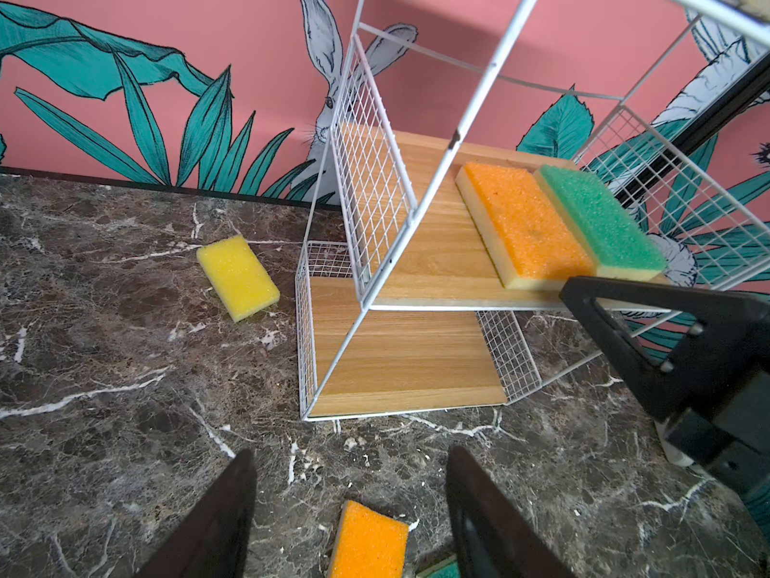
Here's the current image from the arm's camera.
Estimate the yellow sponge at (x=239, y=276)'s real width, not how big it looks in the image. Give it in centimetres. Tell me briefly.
For the yellow sponge at (x=239, y=276), the width is 6.9 cm.
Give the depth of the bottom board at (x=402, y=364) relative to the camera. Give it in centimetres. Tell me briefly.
The estimated depth of the bottom board at (x=402, y=364) from the camera is 45.4 cm.
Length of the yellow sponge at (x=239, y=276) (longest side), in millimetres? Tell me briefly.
From one end to the other, the yellow sponge at (x=239, y=276) is roughly 118 mm.
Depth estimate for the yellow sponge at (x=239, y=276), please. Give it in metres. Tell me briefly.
The distance between the lens and the yellow sponge at (x=239, y=276) is 0.453 m.
